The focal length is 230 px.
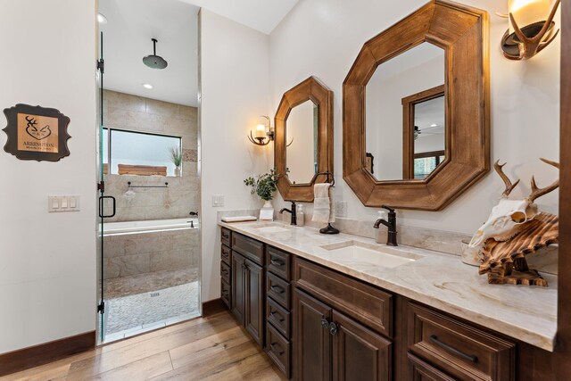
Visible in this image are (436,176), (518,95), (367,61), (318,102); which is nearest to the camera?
(518,95)

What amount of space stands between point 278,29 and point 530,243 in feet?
9.41

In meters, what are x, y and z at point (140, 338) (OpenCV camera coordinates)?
(-1.23, 1.26, 1.97)

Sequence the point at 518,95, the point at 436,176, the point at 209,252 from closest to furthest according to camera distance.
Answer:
the point at 518,95
the point at 436,176
the point at 209,252

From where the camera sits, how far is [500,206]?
91 cm

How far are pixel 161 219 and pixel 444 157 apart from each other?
15.2 feet

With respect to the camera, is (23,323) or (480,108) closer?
(480,108)

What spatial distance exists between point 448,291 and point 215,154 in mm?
2227

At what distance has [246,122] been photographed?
2645 mm

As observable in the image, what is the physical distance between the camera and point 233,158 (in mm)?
2551

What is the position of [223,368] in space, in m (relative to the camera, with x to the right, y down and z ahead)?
(-0.43, 1.25, 1.62)

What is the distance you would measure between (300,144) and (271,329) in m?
1.59

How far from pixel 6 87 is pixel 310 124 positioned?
7.43 ft

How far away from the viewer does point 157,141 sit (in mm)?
4594

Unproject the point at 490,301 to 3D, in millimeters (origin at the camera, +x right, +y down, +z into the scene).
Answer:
(600, 324, 678)

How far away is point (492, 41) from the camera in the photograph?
1.08 meters

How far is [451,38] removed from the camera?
3.92ft

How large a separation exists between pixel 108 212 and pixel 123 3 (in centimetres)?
338

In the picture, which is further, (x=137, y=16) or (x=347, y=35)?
(x=137, y=16)

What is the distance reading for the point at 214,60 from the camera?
8.07ft

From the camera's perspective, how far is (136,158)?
4387 millimetres

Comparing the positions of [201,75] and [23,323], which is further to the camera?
[201,75]

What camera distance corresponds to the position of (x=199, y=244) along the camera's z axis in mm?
2375
